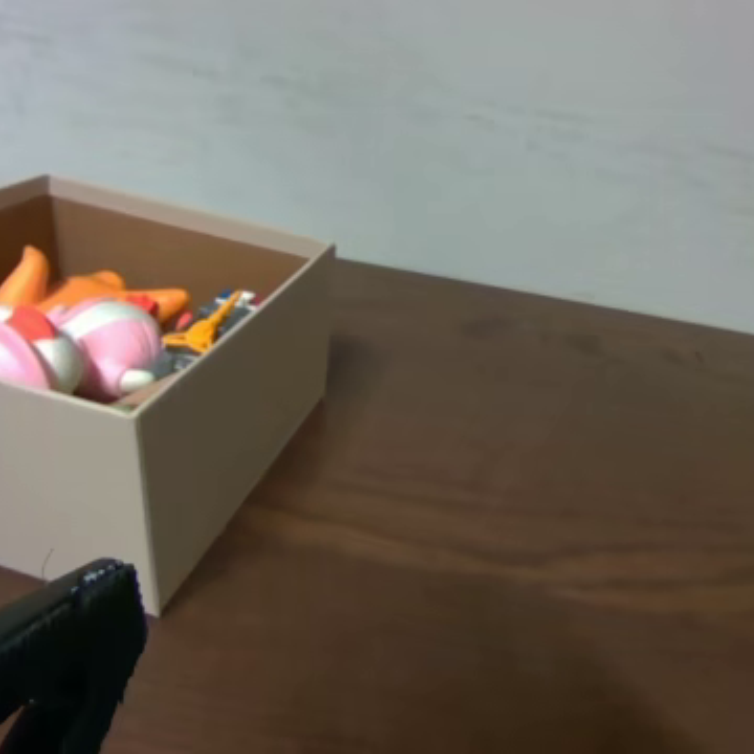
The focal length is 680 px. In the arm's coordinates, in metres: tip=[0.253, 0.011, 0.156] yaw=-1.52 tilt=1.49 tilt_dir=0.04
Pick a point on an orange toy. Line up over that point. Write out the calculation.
Orange toy: at (30, 273)
Spot straight below the gripper: below the image
Gap right in the image: about -0.211 m
Gap up in the image: about 0.255 m
Image right, in the arm's axes = (cos(yaw), sin(yaw)) = (cos(-1.52), sin(-1.52)) = (0.051, -0.999)
Image up, in the arm's axes = (-sin(yaw), cos(yaw)) = (0.999, 0.051)
Move = gap right * image right + gap up * image up = -0.211 * (0.051, -0.999) + 0.255 * (0.999, 0.051) = (0.244, 0.224) m
Target = tip + move = (0.253, 0.011) + (0.244, 0.224) = (0.497, 0.235) m
Length of the move = sqrt(0.244^2 + 0.224^2) = 0.331 m
Lined up before moving (within 0.02 m)? 0.331 >= 0.02, so no
